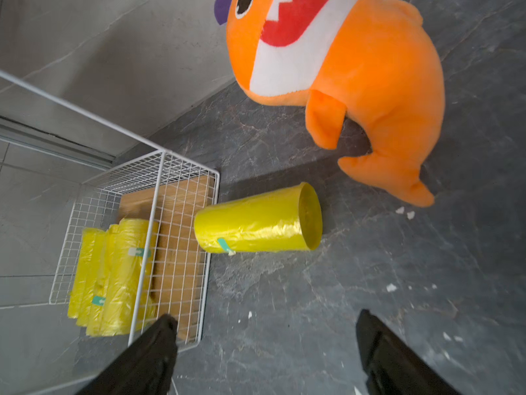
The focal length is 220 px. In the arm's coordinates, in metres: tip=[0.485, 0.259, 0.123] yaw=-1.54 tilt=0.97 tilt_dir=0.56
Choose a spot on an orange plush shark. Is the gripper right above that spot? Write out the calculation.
Orange plush shark: at (345, 58)
Going straight down, the gripper lands at: (349, 304)
Offset right in the picture ≈ 0.035 m
Offset up in the picture ≈ 0.151 m
Picture right, in the arm's axes = (cos(yaw), sin(yaw)) = (cos(-1.54), sin(-1.54)) = (0.031, -1.000)
Picture up, in the arm's axes = (-sin(yaw), cos(yaw)) = (1.000, 0.031)
Move = offset right · picture right + offset up · picture up = 0.035 · (0.031, -1.000) + 0.151 · (1.000, 0.031) = (0.152, -0.030) m
Goal = tip + move = (0.485, 0.259) + (0.152, -0.030) = (0.637, 0.229) m
Distance to move = √(0.152² + (-0.030)²) = 0.155 m
Lined up (within 0.02 m)? 0.155 ≥ 0.02, so no
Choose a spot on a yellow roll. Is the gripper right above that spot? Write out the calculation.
Yellow roll: at (273, 221)
Going straight down, the gripper lands at: (349, 304)
Offset right in the picture ≈ -0.042 m
Offset up in the picture ≈ 0.059 m
Picture right, in the arm's axes = (cos(yaw), sin(yaw)) = (cos(-1.54), sin(-1.54)) = (0.031, -1.000)
Picture up, in the arm's axes = (-sin(yaw), cos(yaw)) = (1.000, 0.031)
Move = offset right · picture right + offset up · picture up = -0.042 · (0.031, -1.000) + 0.059 · (1.000, 0.031) = (0.058, 0.044) m
Goal = tip + move = (0.485, 0.259) + (0.058, 0.044) = (0.543, 0.303) m
Distance to move = √(0.058² + 0.044²) = 0.073 m
Lined up (within 0.02 m)? 0.073 ≥ 0.02, so no
